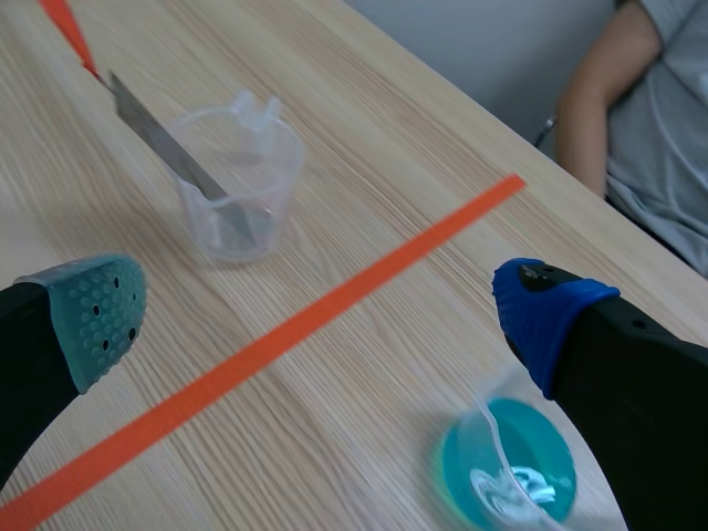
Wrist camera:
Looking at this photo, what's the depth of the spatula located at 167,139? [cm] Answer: I'd say 26.4 cm.
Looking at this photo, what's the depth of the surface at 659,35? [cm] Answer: I'd say 64.8 cm.
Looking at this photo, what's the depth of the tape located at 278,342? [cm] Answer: I'd say 31.2 cm.
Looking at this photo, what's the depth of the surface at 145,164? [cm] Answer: I'd say 38.0 cm.
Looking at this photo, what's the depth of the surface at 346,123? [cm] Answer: I'd say 46.6 cm.
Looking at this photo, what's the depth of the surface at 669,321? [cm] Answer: I'd say 39.9 cm.
